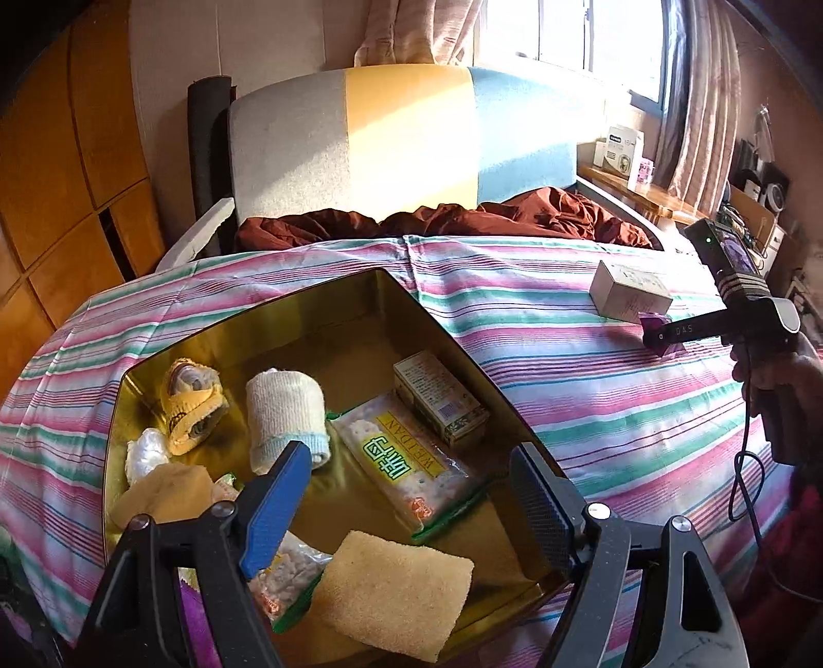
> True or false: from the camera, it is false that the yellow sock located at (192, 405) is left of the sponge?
false
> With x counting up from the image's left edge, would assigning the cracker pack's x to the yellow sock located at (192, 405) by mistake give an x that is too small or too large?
too large
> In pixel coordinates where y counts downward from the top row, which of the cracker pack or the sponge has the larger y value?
the sponge
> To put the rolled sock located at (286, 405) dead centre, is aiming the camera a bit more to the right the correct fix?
no
